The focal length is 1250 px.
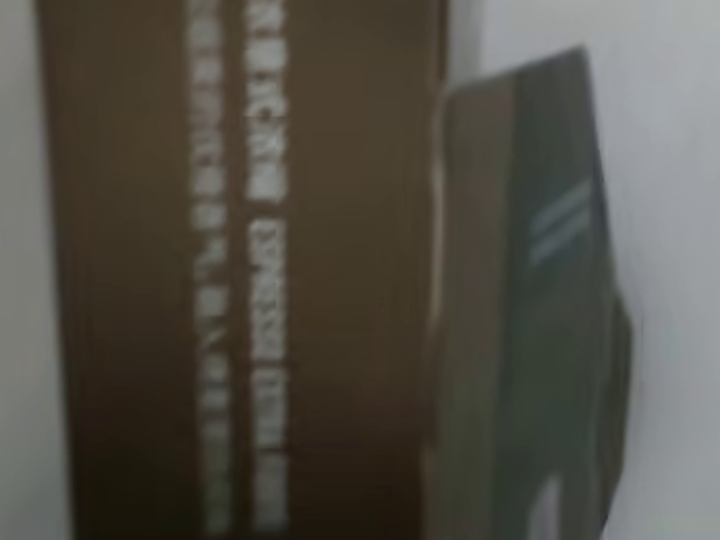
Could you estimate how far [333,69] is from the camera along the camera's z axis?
102mm

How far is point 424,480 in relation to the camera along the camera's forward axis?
0.356ft

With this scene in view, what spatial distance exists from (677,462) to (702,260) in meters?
0.029

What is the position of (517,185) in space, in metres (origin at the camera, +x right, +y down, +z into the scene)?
(0.015, -0.008, 0.119)

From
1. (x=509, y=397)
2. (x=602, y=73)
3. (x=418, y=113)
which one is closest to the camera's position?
(x=418, y=113)

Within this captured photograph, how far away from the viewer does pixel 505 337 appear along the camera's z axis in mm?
121

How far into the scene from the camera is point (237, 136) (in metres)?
0.103

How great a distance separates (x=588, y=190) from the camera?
0.467 ft

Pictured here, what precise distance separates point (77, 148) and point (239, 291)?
0.70 inches

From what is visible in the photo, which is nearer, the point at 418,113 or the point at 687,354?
the point at 418,113

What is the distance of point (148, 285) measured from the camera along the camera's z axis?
10.7 cm

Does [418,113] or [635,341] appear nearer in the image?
[418,113]

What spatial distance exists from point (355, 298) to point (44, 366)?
9.3 centimetres

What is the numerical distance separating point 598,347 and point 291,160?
0.216 ft

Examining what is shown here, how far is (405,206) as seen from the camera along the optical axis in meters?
0.103

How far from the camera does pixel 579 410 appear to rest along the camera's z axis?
15.0cm

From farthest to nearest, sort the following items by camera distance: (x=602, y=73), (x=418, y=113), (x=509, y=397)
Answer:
(x=602, y=73) → (x=509, y=397) → (x=418, y=113)

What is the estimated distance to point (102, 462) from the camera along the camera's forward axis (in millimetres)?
112

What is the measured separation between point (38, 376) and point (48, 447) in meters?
0.011

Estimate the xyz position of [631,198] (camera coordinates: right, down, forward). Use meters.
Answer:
(0.037, -0.010, 0.170)

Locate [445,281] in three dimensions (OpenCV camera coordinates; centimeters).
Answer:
(0.7, 0.1, 10.5)

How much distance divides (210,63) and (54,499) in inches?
4.24

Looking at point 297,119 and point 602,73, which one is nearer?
point 297,119
